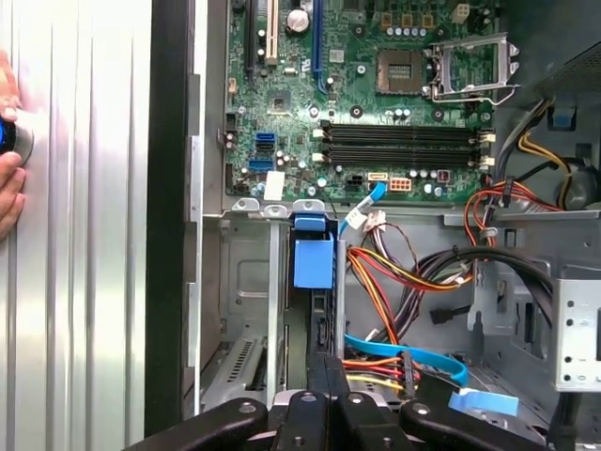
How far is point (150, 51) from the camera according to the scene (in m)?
0.19

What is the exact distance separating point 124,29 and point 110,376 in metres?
0.35

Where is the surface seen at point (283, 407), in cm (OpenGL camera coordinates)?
(-0.5, -5.4, -11.4)

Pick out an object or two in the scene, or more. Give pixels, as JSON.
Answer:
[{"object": "light-blue flat cable", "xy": [432, 361]}]

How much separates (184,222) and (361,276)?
0.16 metres

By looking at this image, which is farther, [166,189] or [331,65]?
[331,65]

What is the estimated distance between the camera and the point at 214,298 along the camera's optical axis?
1.109ft

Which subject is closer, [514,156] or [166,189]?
[166,189]

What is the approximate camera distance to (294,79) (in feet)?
1.15

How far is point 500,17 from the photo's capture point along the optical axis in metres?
0.35

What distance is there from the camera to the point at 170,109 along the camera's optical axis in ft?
0.62

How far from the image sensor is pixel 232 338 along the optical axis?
0.37 meters

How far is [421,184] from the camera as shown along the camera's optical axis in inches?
13.73

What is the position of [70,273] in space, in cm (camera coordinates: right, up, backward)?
(-23.3, -4.4, -37.4)

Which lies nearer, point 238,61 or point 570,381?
point 570,381

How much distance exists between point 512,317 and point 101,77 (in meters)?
0.44

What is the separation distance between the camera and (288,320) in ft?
0.70

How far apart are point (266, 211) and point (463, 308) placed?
251 mm
